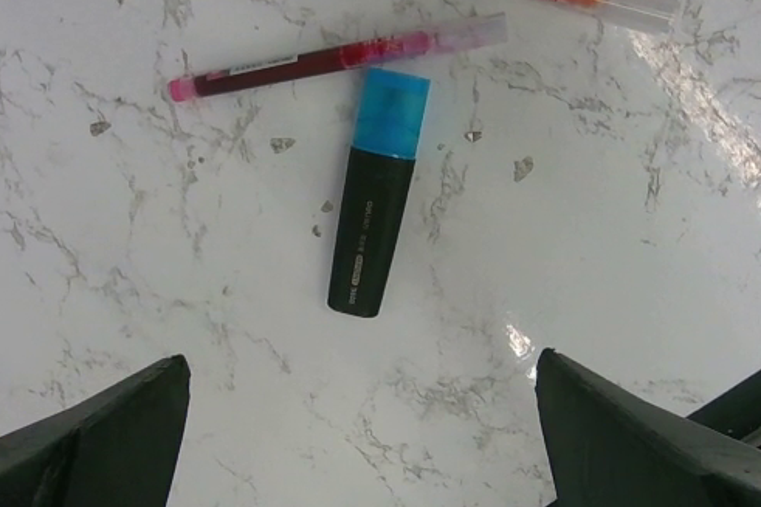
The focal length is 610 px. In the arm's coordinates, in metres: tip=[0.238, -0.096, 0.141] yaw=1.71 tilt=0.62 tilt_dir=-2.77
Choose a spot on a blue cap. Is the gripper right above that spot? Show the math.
Blue cap: at (394, 100)
Going straight down, the gripper lands at: (411, 252)
Error right in the picture ≈ -0.006 m
Error up in the picture ≈ 0.065 m
Picture right, in the arm's axes = (cos(yaw), sin(yaw)) = (cos(1.71), sin(1.71)) = (-0.139, 0.990)
Picture up, in the arm's axes = (-sin(yaw), cos(yaw)) = (-0.990, -0.139)
Move = error right · picture right + error up · picture up = -0.006 · (-0.139, 0.990) + 0.065 · (-0.990, -0.139) = (-0.064, -0.015) m
New position = tip + move = (0.238, -0.096) + (-0.064, -0.015) = (0.174, -0.111) m
Length of the move = √((-0.064)² + (-0.015)²) = 0.066 m
Lined up (within 0.02 m)? 0.066 ≥ 0.02, so no
